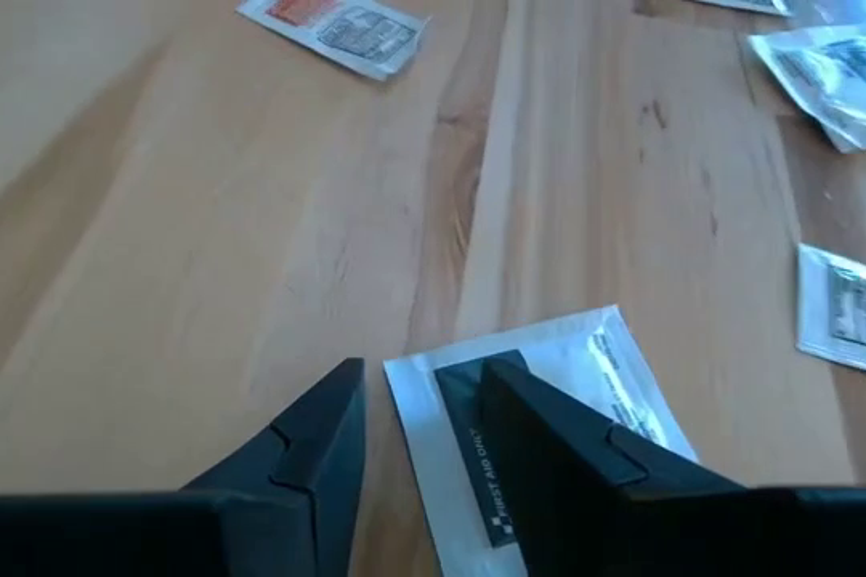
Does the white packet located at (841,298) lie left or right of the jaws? Right
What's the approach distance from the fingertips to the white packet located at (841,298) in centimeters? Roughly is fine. 1 cm
